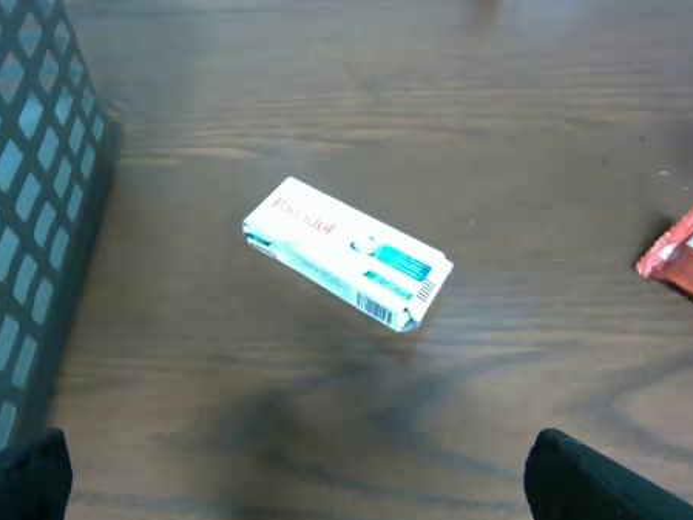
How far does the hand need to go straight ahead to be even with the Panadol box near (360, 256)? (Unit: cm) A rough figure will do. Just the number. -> 21
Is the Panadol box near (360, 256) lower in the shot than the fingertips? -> no
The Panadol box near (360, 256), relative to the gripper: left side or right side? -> right
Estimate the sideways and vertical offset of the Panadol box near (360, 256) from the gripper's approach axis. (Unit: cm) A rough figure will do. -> right by 4; down by 5
